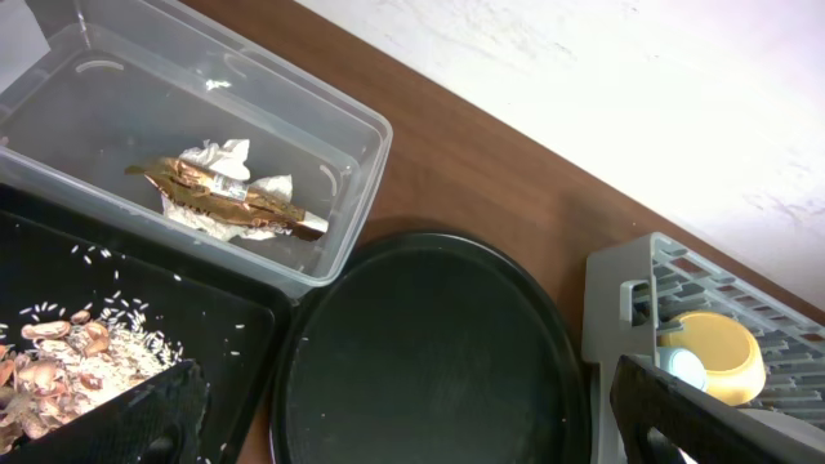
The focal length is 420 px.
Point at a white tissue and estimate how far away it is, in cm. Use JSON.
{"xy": [222, 160], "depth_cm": 37.9}
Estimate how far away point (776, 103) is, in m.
0.514
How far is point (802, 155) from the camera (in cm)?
56.6
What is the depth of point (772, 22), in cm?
44.0
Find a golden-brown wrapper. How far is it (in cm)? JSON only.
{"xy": [199, 188], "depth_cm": 36.5}
